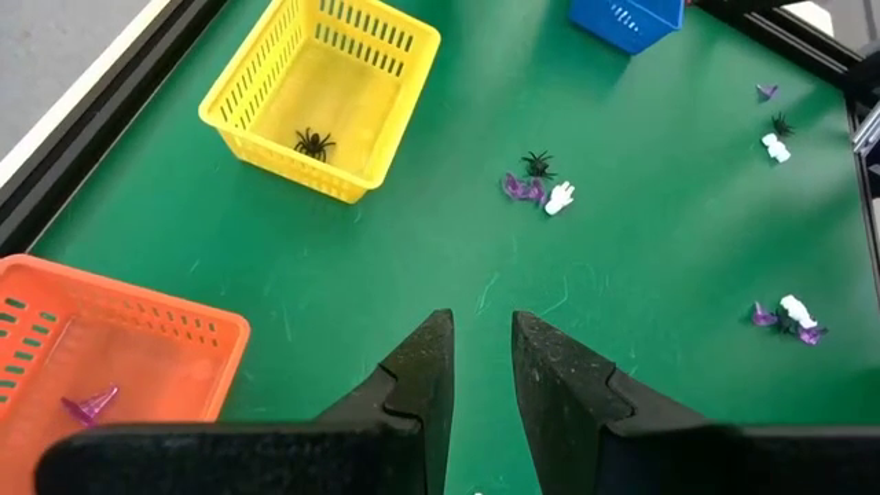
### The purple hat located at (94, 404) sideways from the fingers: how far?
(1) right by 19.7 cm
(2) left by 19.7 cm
(2) left by 19.7 cm

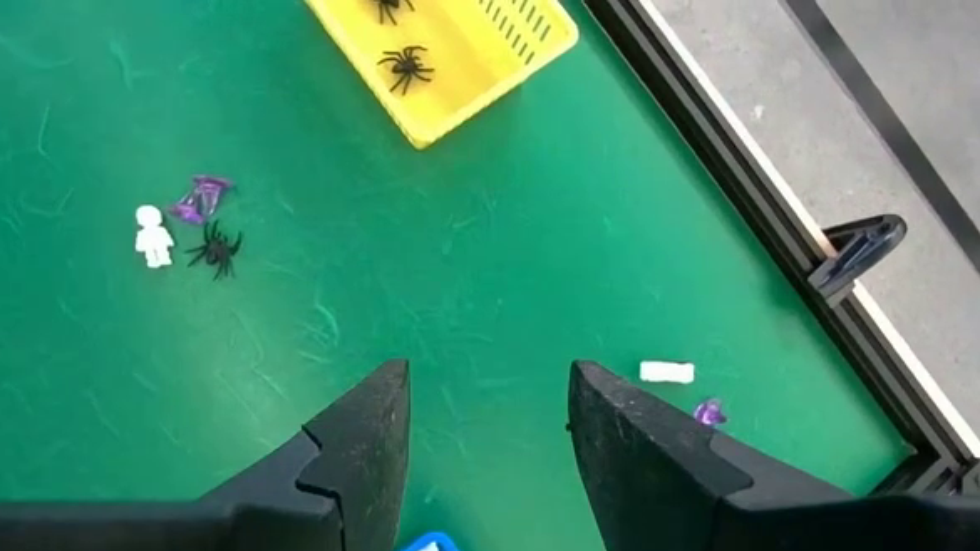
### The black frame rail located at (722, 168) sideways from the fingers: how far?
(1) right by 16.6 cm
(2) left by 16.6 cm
(1) right by 16.6 cm

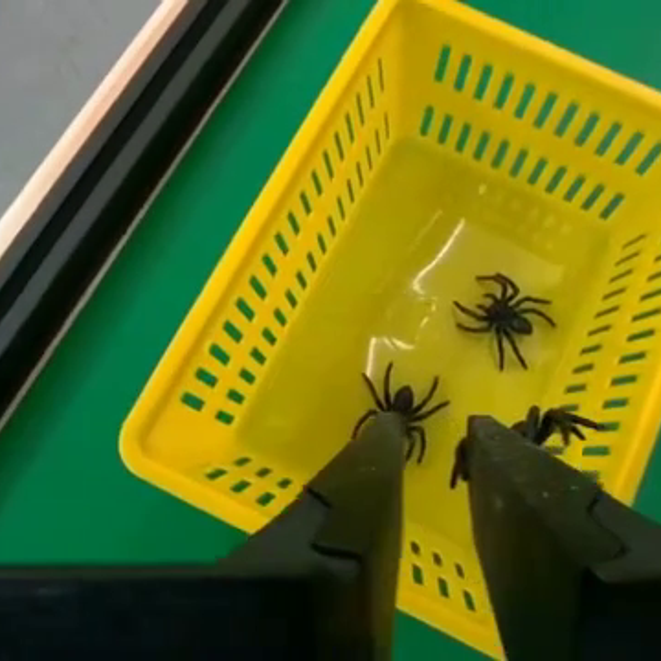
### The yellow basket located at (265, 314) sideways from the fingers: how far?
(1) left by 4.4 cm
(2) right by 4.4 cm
(1) left by 4.4 cm

